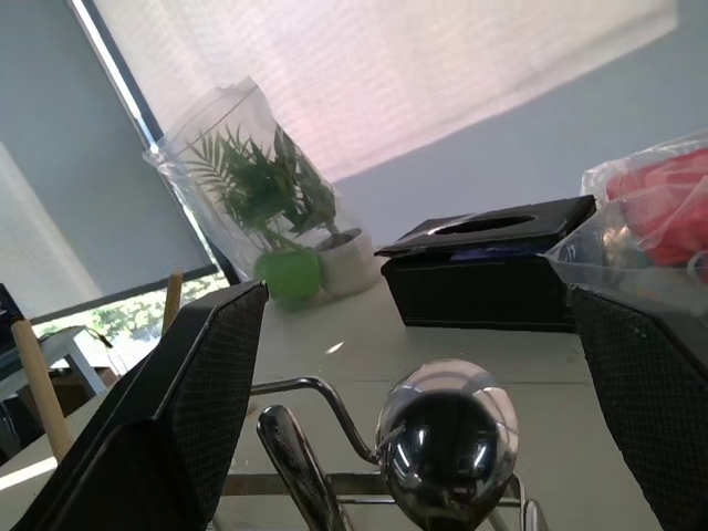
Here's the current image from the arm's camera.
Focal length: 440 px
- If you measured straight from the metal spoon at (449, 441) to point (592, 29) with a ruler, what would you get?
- about 0.841 m
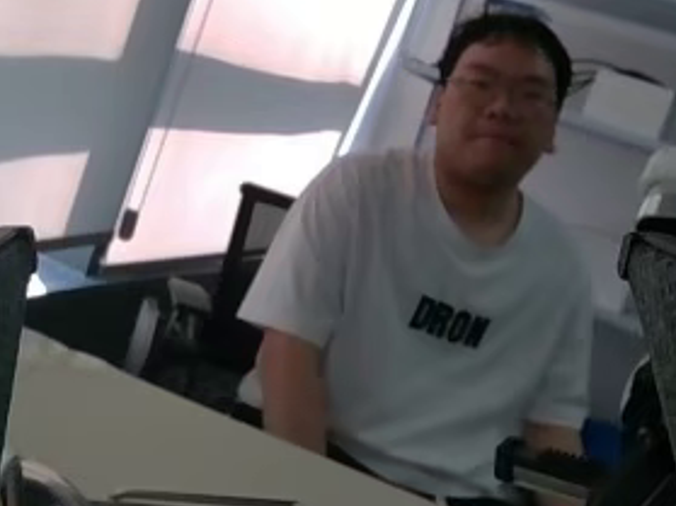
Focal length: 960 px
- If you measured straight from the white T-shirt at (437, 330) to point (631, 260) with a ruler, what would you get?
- about 1.174 m
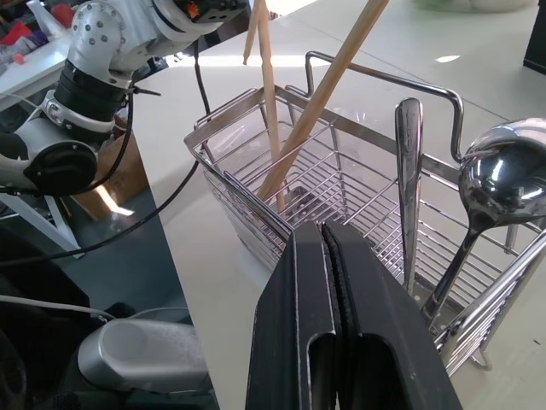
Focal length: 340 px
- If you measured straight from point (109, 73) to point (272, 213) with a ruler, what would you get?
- about 0.222 m
